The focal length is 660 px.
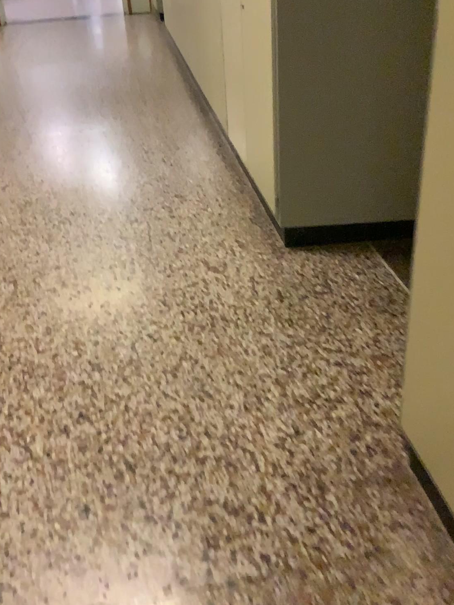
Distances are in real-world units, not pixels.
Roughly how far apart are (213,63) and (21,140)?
1.43 metres

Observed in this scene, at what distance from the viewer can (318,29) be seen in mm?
2468

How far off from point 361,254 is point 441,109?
1632mm

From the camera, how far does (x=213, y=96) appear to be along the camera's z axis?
4.51 metres

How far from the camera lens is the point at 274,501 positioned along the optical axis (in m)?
1.75

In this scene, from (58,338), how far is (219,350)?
2.00ft

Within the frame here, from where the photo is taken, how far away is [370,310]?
2475mm

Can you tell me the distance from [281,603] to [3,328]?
152cm

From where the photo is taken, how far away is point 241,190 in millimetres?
3526

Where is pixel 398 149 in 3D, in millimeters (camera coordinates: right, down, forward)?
(722, -642, 2737)

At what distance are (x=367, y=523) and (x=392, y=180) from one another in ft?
5.30

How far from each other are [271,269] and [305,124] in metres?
0.62

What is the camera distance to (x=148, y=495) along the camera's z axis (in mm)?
1791

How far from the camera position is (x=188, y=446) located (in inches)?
76.2

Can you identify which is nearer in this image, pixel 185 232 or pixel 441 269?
pixel 441 269

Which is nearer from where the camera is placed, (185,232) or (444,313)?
(444,313)

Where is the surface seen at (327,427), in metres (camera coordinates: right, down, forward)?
(0.30, 0.37, 1.96)

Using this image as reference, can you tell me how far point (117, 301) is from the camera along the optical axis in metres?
2.64

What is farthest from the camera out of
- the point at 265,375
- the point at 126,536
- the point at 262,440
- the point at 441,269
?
the point at 265,375

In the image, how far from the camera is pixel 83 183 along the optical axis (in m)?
3.75

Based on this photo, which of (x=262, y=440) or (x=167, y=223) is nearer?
(x=262, y=440)

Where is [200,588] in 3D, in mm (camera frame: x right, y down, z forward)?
(-60, 655, 1549)

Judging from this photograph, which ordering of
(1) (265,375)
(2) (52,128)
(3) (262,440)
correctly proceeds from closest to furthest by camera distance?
(3) (262,440), (1) (265,375), (2) (52,128)
